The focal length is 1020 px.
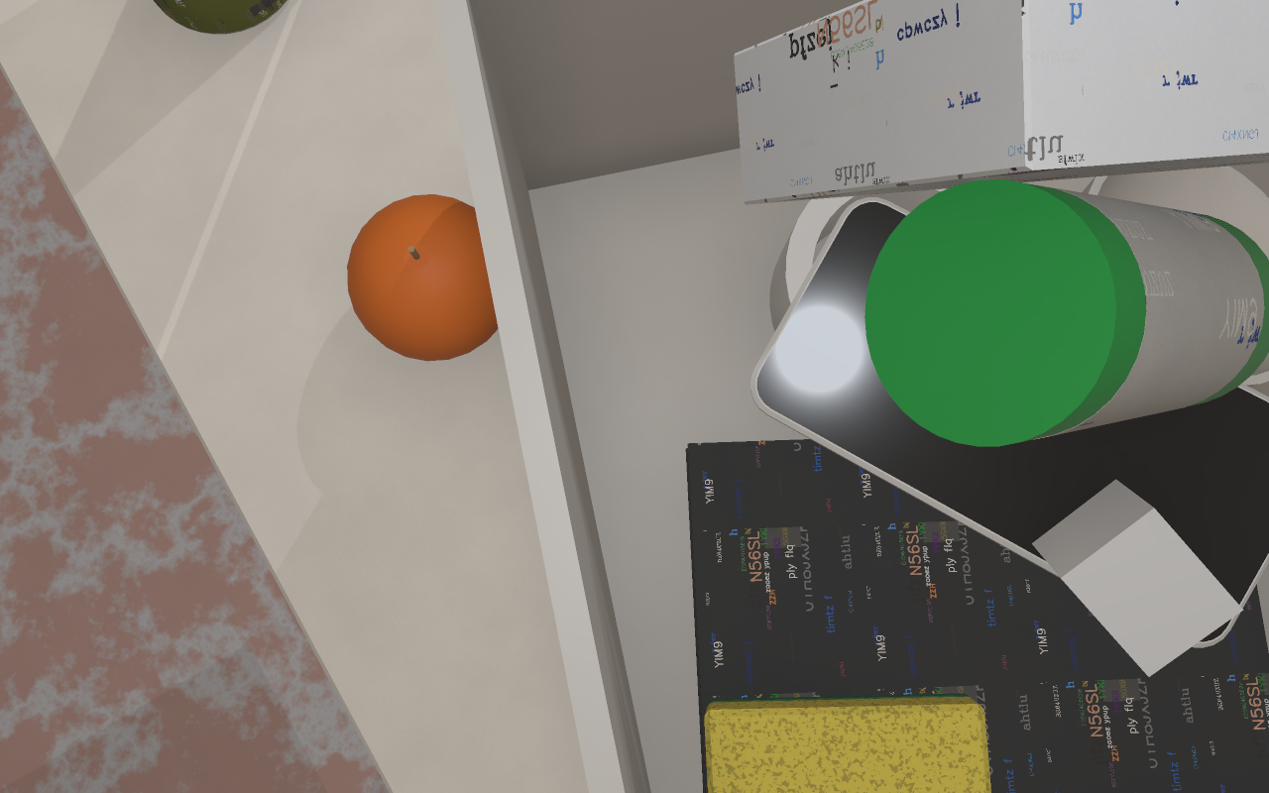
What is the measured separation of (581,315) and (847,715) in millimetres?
208

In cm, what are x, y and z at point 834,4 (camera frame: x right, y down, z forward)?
(7.0, -13.7, 35.6)

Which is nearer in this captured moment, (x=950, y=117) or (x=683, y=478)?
(x=950, y=117)

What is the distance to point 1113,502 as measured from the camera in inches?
11.20

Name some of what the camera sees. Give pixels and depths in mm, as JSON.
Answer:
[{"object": "bottle", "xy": [1060, 311], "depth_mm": 195}]

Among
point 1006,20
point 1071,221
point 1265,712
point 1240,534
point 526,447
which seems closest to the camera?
point 1006,20

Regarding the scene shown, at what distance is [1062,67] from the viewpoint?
167mm

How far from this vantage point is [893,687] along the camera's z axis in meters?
0.399

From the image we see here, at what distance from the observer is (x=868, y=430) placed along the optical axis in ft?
1.017

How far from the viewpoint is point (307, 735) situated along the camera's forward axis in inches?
51.68

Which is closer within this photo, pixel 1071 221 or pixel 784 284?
pixel 1071 221

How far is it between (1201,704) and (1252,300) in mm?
223

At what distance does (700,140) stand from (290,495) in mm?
239

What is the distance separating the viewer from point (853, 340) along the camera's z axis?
0.312 meters

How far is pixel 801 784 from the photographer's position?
1.122 feet

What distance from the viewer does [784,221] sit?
466 millimetres

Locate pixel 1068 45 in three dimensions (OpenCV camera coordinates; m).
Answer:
(0.071, -0.058, 0.167)

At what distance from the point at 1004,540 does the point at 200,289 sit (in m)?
0.358
